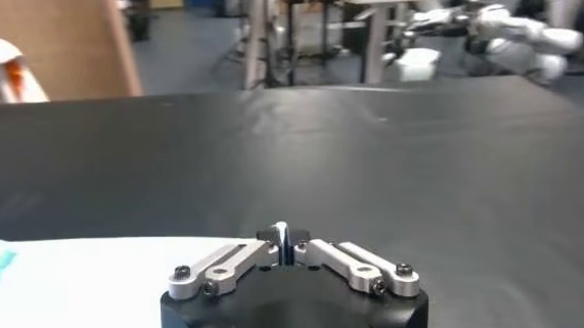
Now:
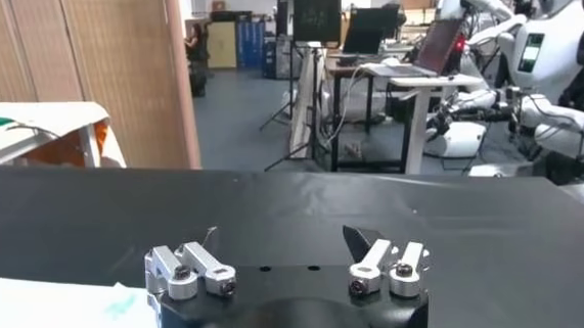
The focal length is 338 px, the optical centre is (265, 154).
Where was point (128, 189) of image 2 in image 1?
[27, 125]
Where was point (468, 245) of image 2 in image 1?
[448, 149]
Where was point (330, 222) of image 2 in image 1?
[284, 139]
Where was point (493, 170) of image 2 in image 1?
hidden
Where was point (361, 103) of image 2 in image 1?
[316, 36]
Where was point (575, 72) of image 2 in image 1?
out of view
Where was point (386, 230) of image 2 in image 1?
[351, 142]
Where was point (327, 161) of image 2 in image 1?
hidden
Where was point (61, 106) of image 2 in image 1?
out of view
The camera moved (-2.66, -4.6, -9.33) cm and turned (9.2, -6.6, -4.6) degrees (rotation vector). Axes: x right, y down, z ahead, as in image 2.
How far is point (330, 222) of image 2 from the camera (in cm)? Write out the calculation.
Match in image 1: (284, 139)
Lens distortion: small
With the camera's turn undone = (284, 139) rotated by (-9.2, 6.6, 4.6) degrees = (323, 197)
Shift in y = 197 - 222 = -25 px
Pixels from centre = 197 - 154 = 43 px
Depth = (focal length × move down - pixels from centre × move ahead) / shift = (338 × (-4.6) - 43 × (-9.33)) / (-25) = (-1554.8 - (-401.19)) / (-25) = -1153.61 / (-25) = 46.1 cm
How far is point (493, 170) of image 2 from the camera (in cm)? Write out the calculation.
Match in image 1: hidden, so can't triangulate
Depth ≈ 178.1 cm
